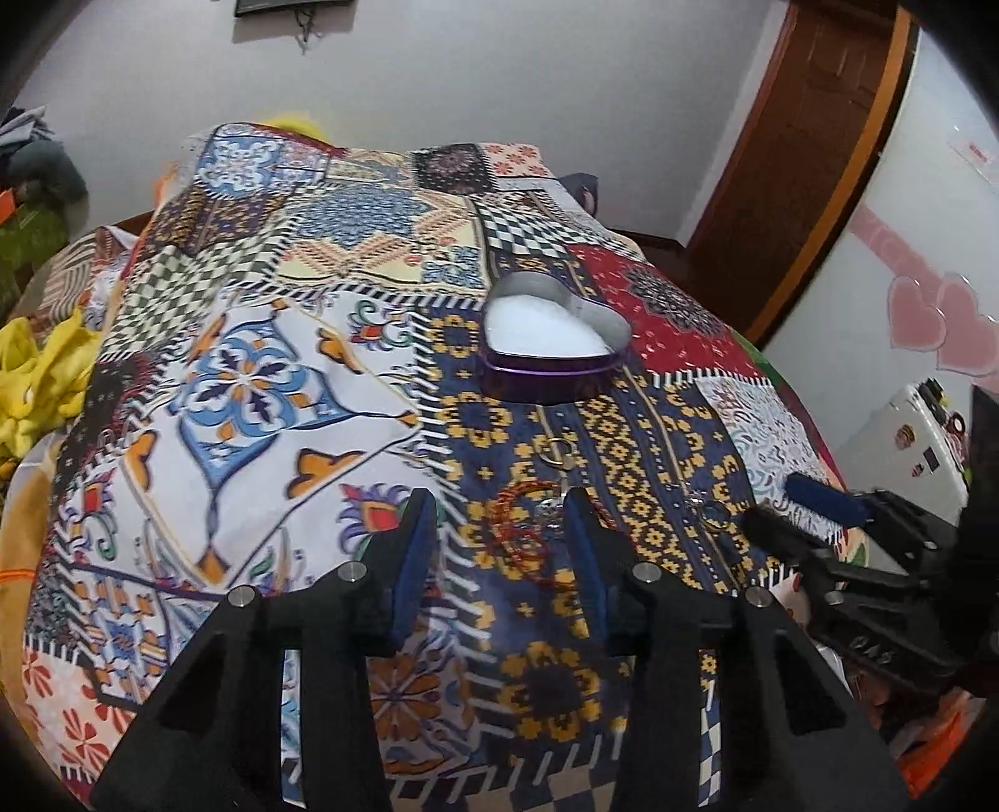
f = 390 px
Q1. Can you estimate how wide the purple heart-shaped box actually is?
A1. ~87 millimeters

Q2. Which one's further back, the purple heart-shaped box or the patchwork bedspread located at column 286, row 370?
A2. the purple heart-shaped box

